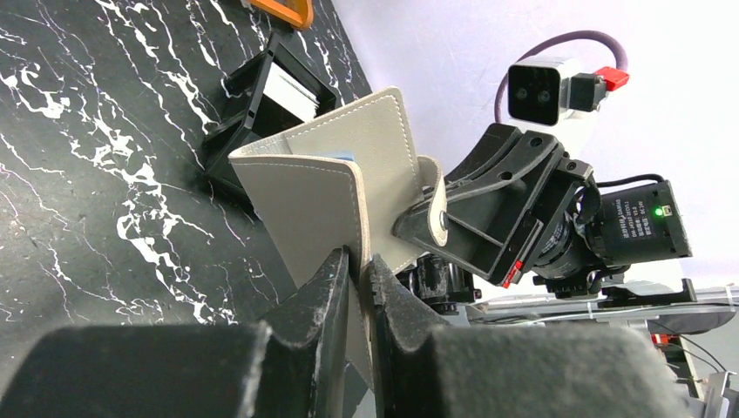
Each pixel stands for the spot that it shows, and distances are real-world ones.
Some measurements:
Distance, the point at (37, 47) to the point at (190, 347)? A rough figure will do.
40 cm.
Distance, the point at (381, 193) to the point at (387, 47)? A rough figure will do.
61 cm.
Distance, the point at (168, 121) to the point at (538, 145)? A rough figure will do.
34 cm.
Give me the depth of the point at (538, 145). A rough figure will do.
24 cm.
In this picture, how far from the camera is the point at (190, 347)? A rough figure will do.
3 cm.
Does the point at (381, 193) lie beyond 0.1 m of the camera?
Yes.
